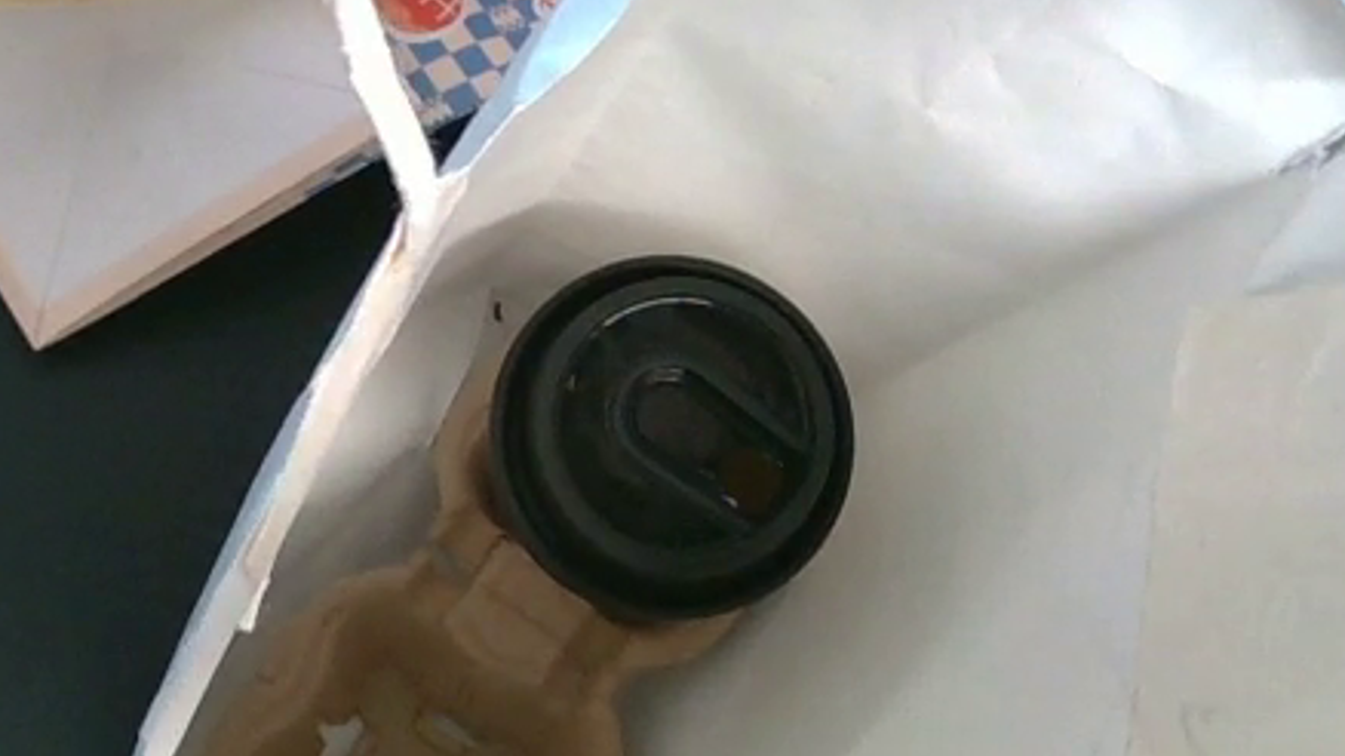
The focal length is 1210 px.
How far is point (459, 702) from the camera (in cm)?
35.8
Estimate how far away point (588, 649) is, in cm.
34.5
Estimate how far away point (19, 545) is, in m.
0.373
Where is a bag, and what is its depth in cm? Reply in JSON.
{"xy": [968, 53], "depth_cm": 24.8}
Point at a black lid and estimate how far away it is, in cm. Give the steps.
Position in the image: (674, 422)
Edges: (492, 439), (852, 439)
Size in pixels = 852 - 492 = 360 px
Physical size ≈ 8.6 cm
Depth = focal length · physical size / size in pixels = 1210 · 8.6 / 360 = 28.9 cm
